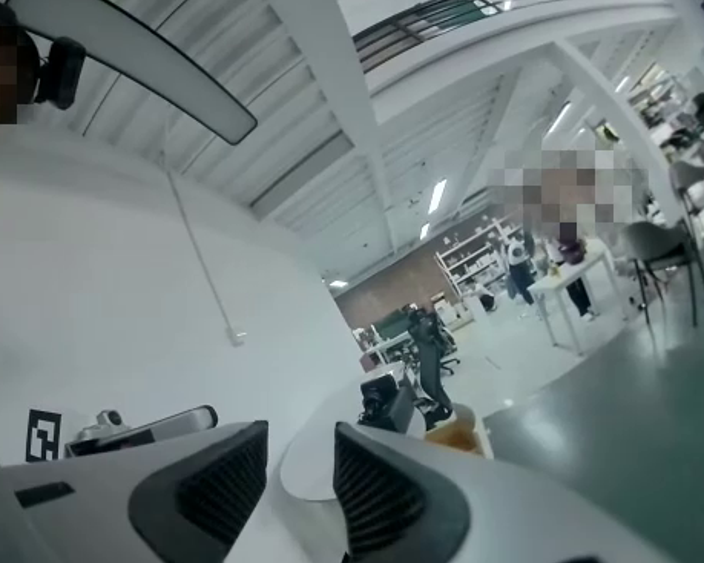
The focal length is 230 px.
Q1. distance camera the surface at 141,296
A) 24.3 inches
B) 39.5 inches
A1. A

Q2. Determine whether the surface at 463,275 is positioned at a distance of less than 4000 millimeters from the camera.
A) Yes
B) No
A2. B

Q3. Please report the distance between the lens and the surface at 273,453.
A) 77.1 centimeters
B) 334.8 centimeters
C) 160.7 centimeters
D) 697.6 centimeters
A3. A

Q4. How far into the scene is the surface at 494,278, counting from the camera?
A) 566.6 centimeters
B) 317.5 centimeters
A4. A

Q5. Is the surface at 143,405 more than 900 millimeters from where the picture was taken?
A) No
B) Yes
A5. A

